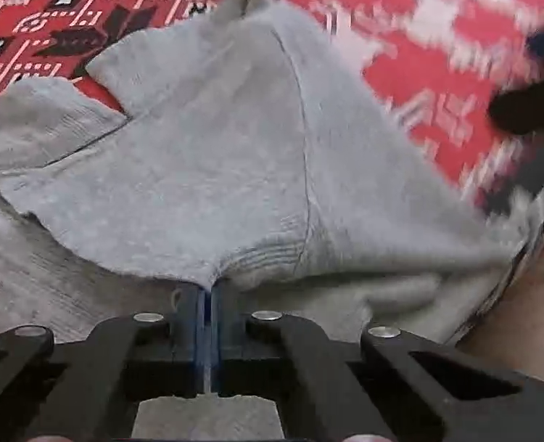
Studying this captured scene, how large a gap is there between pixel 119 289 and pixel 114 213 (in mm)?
40

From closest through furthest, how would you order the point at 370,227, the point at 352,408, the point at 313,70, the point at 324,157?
the point at 352,408
the point at 370,227
the point at 324,157
the point at 313,70

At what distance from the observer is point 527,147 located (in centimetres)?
31.3

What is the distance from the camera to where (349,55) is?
35.7cm

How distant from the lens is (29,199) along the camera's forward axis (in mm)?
228

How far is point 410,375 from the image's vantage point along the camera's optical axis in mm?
81

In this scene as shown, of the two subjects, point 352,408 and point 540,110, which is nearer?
point 352,408

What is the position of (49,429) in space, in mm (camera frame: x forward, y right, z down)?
(64, -28, 28)

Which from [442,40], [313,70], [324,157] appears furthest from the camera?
[442,40]

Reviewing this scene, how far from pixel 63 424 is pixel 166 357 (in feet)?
0.11

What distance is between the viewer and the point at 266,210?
9.26 inches

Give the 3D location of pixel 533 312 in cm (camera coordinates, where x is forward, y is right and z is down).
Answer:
(31.2, 16.6, 6.1)

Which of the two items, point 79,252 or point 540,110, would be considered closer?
point 540,110

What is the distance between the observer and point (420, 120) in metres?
0.32

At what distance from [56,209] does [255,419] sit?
12.4 cm

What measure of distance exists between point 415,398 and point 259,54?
0.25 meters

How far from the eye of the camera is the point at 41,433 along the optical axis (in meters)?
0.06

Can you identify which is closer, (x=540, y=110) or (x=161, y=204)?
(x=540, y=110)

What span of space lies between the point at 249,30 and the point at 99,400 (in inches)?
10.84

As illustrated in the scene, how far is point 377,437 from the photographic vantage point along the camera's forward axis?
6.8cm

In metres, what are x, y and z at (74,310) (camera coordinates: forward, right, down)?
(0.203, -0.077, 0.037)

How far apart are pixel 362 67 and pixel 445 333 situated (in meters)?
0.20

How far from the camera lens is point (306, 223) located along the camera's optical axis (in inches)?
9.08
